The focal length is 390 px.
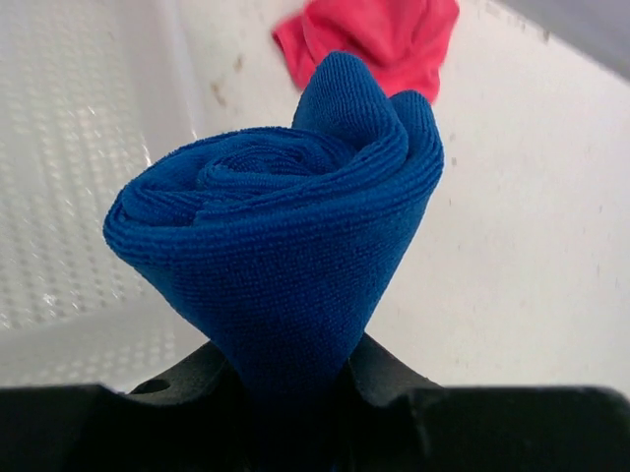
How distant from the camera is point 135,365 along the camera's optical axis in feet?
1.092

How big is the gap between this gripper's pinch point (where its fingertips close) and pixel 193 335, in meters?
0.236

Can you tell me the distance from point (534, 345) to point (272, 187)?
20.11 inches

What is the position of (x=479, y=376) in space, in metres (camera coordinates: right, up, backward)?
(0.189, -0.164, -0.455)

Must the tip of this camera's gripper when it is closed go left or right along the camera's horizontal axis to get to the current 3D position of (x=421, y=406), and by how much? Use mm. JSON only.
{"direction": "right", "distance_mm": 17}

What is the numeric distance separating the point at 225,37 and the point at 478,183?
0.315m

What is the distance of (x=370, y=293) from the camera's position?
8.9 cm

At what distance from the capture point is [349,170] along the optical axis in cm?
8.0

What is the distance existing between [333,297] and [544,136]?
0.511 meters

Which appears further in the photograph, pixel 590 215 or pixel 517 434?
pixel 590 215

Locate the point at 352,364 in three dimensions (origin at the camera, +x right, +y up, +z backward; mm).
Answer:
(7, -27, -84)

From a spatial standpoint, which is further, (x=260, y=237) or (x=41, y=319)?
(x=41, y=319)

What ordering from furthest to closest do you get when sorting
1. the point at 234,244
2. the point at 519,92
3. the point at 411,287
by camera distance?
the point at 519,92 → the point at 411,287 → the point at 234,244

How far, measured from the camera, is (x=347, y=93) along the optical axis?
10.7cm

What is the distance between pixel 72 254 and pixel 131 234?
0.296m

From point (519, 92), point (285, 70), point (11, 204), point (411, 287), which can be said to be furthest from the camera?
point (519, 92)

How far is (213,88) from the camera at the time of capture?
1.151 ft

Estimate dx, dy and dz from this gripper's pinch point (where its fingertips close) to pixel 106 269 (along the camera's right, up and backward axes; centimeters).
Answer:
(-17.4, -0.2, -17.5)

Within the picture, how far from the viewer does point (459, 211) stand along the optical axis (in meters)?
0.442

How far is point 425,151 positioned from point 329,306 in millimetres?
43

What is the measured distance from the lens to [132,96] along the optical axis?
327mm

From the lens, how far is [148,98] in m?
0.332

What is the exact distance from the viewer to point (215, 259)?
0.229ft

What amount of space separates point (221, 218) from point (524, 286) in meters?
0.491

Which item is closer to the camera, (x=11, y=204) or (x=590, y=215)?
(x=11, y=204)

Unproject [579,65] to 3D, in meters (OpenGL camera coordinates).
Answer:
(0.341, 0.230, -0.502)

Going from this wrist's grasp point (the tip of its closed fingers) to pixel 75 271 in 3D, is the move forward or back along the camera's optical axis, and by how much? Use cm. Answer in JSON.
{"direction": "forward", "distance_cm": 16.7}
